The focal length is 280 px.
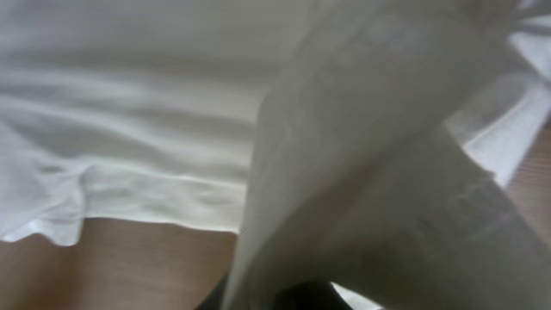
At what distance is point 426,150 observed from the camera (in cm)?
15.4

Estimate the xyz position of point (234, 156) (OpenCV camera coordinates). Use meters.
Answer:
(-0.024, 0.002, 0.177)

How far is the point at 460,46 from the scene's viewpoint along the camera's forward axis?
134mm

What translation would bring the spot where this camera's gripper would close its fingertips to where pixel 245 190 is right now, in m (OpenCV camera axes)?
(-0.018, -0.010, 0.091)

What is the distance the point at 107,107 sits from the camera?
0.176 meters

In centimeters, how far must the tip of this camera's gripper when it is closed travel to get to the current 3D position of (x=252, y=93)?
9.5

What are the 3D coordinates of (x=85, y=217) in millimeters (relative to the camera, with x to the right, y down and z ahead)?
(-150, 51, 221)

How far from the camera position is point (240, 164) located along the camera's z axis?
179 mm

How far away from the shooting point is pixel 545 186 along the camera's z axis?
15.6cm

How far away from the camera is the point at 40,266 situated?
0.257 m

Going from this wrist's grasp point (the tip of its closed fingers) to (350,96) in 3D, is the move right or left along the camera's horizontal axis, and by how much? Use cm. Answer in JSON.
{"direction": "right", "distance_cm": 4.2}

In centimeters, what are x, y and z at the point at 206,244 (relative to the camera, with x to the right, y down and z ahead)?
(-5.1, 6.9, 21.3)

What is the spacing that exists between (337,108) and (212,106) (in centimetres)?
7.3

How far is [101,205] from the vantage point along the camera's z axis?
0.210m

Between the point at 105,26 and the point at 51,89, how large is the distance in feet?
0.194

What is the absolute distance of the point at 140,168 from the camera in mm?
191

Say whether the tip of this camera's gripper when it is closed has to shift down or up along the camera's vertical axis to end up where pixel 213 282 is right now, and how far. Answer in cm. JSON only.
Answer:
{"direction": "down", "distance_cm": 7.1}

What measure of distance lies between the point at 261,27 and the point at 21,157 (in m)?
0.193

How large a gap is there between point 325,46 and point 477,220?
13.5 centimetres

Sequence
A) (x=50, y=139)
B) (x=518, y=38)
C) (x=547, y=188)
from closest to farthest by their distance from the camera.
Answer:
(x=518, y=38) < (x=547, y=188) < (x=50, y=139)

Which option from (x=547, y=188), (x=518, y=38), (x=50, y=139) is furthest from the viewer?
(x=50, y=139)

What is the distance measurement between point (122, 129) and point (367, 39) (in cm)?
15.7

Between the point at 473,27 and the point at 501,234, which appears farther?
the point at 501,234

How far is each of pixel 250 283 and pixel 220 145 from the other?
120 millimetres

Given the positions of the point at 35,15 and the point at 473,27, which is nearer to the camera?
the point at 473,27

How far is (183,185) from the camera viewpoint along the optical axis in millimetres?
193
